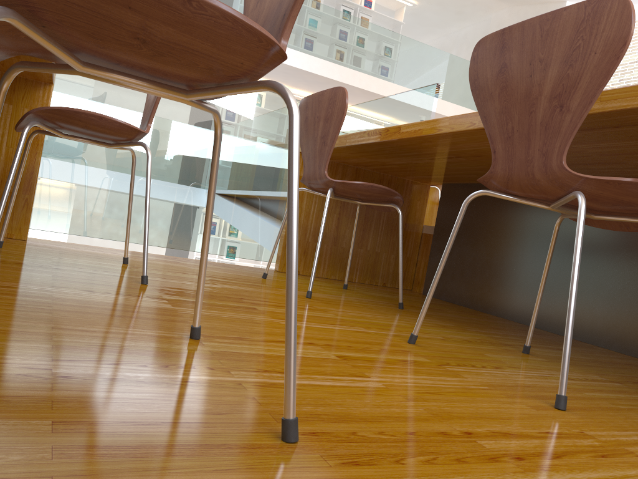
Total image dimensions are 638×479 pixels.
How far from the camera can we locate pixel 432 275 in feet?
8.83

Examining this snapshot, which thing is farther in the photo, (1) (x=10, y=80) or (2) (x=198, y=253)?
(2) (x=198, y=253)

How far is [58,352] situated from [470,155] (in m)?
1.50

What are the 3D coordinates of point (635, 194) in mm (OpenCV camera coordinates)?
(561, -80, 981)

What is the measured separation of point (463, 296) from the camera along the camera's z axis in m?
2.47

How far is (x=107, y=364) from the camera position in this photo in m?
0.70

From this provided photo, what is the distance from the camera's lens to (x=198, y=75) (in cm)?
61

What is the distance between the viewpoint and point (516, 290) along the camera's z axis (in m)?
2.21

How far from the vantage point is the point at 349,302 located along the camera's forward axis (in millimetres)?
1829

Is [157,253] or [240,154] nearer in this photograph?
[240,154]

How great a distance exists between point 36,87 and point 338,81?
6170 mm

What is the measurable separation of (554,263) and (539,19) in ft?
4.03

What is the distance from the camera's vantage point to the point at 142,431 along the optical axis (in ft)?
1.68

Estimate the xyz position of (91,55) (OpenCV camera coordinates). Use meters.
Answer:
(-0.25, -0.20, 0.61)

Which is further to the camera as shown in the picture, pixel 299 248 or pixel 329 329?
pixel 299 248

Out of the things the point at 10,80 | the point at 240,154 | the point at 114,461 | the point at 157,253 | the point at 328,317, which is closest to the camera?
the point at 114,461

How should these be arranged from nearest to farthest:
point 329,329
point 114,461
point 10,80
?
point 114,461 → point 10,80 → point 329,329

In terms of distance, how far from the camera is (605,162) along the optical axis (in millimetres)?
1599

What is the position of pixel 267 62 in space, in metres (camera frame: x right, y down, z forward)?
(-0.05, -0.19, 0.58)

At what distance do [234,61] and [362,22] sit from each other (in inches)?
312

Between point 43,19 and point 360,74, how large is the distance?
25.1 feet

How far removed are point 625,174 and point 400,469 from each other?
1530 millimetres

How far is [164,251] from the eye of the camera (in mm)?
12142
